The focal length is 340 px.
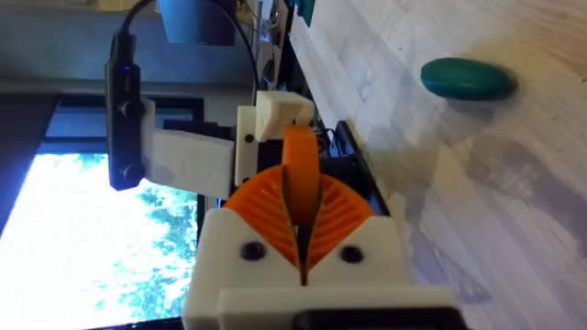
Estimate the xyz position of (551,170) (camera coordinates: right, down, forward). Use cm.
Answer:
(16.9, 0.7, 22.2)

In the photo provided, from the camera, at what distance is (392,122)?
411 millimetres

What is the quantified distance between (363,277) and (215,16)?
1691 mm

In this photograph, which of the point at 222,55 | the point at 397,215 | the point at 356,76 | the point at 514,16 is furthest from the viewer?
the point at 222,55

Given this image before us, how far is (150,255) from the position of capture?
8.656ft

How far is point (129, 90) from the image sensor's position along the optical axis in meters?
0.322

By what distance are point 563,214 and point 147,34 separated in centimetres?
314.4

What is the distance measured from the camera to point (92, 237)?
2567mm

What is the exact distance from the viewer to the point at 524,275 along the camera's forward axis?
243 mm

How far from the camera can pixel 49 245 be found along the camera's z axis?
2429mm

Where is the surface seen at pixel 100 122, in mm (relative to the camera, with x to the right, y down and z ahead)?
(-1841, -353, 3129)

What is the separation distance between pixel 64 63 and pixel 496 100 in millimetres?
3522

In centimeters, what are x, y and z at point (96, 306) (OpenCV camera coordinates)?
(-139.5, 102.1, 232.4)

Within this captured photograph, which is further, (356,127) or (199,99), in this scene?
(199,99)

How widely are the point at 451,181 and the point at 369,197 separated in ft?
0.503

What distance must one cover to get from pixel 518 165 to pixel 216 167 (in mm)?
250

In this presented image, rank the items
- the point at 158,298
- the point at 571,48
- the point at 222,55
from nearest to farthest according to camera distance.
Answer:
the point at 571,48, the point at 158,298, the point at 222,55

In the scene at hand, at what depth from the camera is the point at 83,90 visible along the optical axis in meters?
3.098

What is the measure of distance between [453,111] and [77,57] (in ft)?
11.093

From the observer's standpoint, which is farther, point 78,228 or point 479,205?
point 78,228

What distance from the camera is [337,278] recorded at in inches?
4.76

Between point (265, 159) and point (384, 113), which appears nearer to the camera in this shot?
point (265, 159)

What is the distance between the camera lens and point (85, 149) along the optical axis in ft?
9.816
